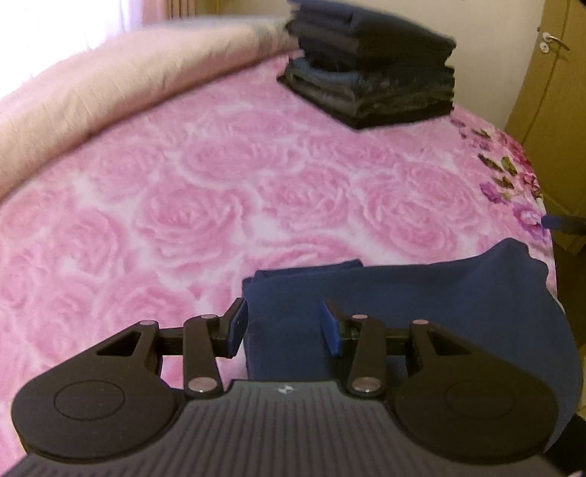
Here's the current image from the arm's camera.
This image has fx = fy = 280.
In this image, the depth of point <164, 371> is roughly 17 cm.
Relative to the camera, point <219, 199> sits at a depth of 30 cm.
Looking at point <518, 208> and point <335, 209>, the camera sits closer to point <335, 209>.
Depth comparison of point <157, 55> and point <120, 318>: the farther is point <157, 55>.
